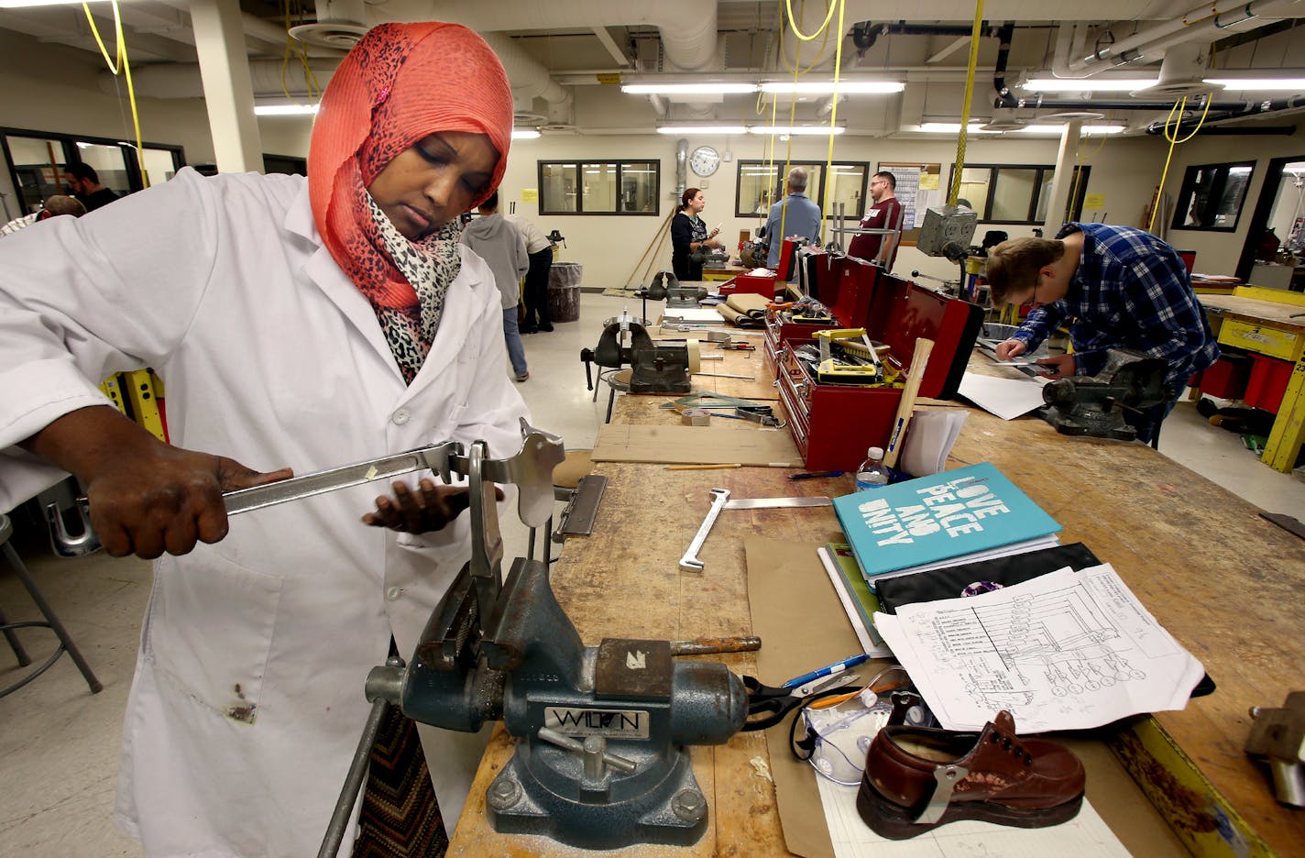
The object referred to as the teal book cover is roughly 31.7 centimetres long.
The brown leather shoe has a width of 9.0 centimetres.
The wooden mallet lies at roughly 141.4 centimetres from the camera.
